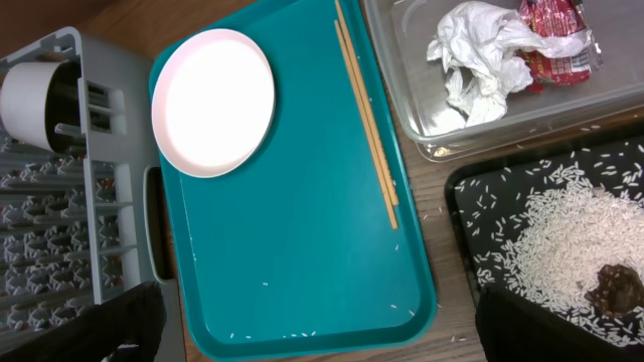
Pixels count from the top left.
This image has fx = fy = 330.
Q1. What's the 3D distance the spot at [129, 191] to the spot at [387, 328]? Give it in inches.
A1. 13.5 in

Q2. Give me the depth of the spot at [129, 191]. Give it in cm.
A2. 40.2 cm

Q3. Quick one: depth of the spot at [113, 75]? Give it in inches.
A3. 16.2 in

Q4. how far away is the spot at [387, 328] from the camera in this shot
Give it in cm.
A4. 33.6 cm

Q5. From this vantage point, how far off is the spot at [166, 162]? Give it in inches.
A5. 17.3 in

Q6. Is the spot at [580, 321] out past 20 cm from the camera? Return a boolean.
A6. True

